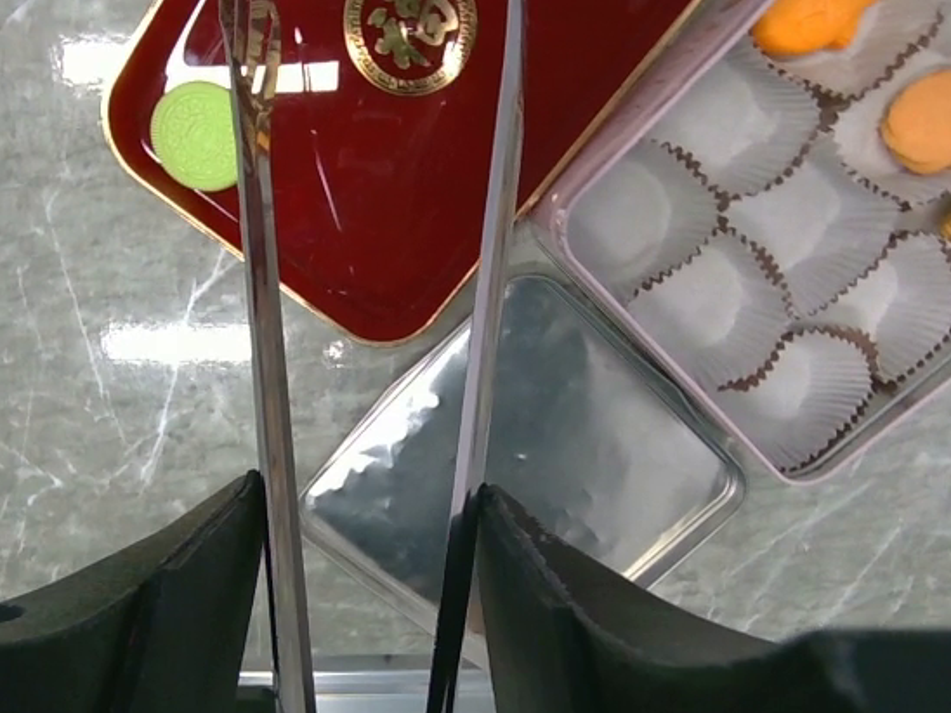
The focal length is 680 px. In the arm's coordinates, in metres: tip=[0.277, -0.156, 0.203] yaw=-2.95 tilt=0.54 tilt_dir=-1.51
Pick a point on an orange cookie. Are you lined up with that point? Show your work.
Orange cookie: pixel (917, 127)
Spot straight below the gripper: (359, 321)
Gap right in the picture ≈ 0.237 m
Gap up in the picture ≈ 0.086 m
Picture right, in the arm's axes = (cos(yaw), sin(yaw)) = (cos(-2.95), sin(-2.95)) = (-0.982, -0.190)
Picture up, in the arm's axes = (-sin(yaw), cos(yaw)) = (0.190, -0.982)
Move = gap right × picture right + gap up × picture up = 0.237 × (-0.982, -0.190) + 0.086 × (0.190, -0.982) = (-0.216, -0.129) m
Target = tip + move = (0.277, -0.156) + (-0.216, -0.129) = (0.061, -0.285) m
Distance to move = √((-0.216)² + (-0.129)²) = 0.252 m
Lined up (within 0.02 m)? 0.252 ≥ 0.02, so no
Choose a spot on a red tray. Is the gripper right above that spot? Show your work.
Red tray: pixel (382, 144)
Spot straight below the gripper: (359, 321)
Gap right in the picture ≈ 0.011 m
Gap up in the picture ≈ 0.077 m
Picture right, in the arm's axes = (cos(yaw), sin(yaw)) = (cos(-2.95), sin(-2.95)) = (-0.982, -0.190)
Picture up, in the arm's axes = (-sin(yaw), cos(yaw)) = (0.190, -0.982)
Move = gap right × picture right + gap up × picture up = 0.011 × (-0.982, -0.190) + 0.077 × (0.190, -0.982) = (0.004, -0.078) m
Target = tip + move = (0.277, -0.156) + (0.004, -0.078) = (0.281, -0.234) m
Distance to move = √(0.004² + (-0.078)²) = 0.078 m
Lined up (within 0.02 m)? 0.078 ≥ 0.02, so no
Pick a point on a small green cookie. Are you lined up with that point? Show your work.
Small green cookie: pixel (193, 115)
Spot straight below the gripper: (359, 321)
Gap right in the picture ≈ -0.069 m
Gap up in the picture ≈ 0.089 m
Picture right, in the arm's axes = (cos(yaw), sin(yaw)) = (cos(-2.95), sin(-2.95)) = (-0.982, -0.190)
Picture up, in the arm's axes = (-sin(yaw), cos(yaw)) = (0.190, -0.982)
Move = gap right × picture right + gap up × picture up = -0.069 × (-0.982, -0.190) + 0.089 × (0.190, -0.982) = (0.085, -0.074) m
Target = tip + move = (0.277, -0.156) + (0.085, -0.074) = (0.362, -0.230) m
Distance to move = √(0.085² + (-0.074)²) = 0.113 m
Lined up (within 0.02 m)? 0.113 ≥ 0.02, so no
